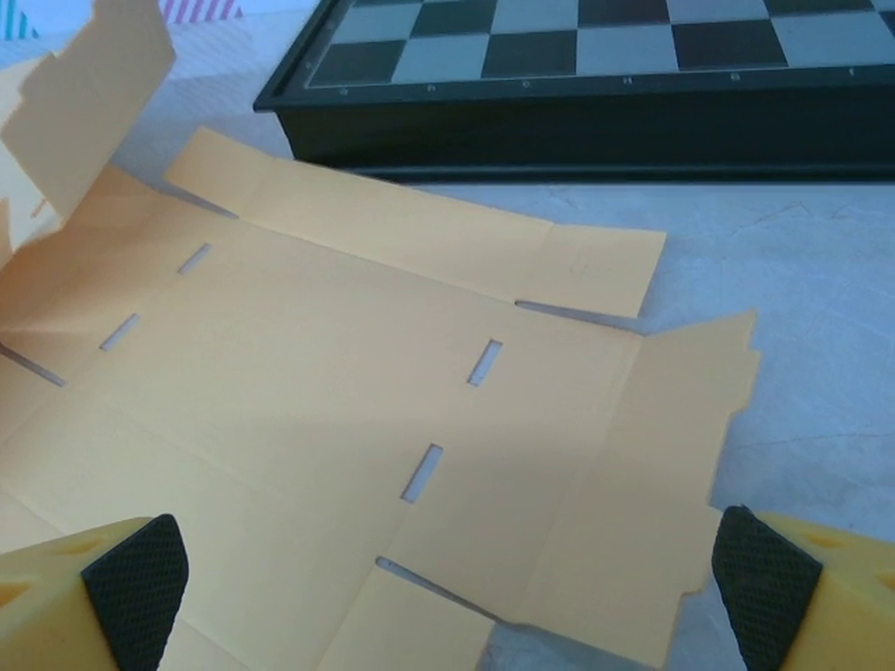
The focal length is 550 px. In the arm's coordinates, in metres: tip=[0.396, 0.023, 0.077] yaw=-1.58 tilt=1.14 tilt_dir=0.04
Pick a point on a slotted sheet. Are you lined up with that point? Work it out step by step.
Slotted sheet: pixel (350, 407)
Going straight down, the gripper lands at: (478, 626)
Offset right in the picture ≈ -0.042 m
Offset up in the picture ≈ 0.070 m
Picture right, in the arm's axes = (cos(yaw), sin(yaw)) = (cos(-1.58), sin(-1.58)) = (-0.009, -1.000)
Picture up, in the arm's axes = (-sin(yaw), cos(yaw)) = (1.000, -0.009)
Move = offset right × picture right + offset up × picture up = -0.042 × (-0.009, -1.000) + 0.070 × (1.000, -0.009) = (0.070, 0.041) m
New position = tip + move = (0.396, 0.023) + (0.070, 0.041) = (0.466, 0.064) m
Length of the move = √(0.070² + 0.041²) = 0.081 m
Lined up (within 0.02 m)? 0.081 ≥ 0.02, so no
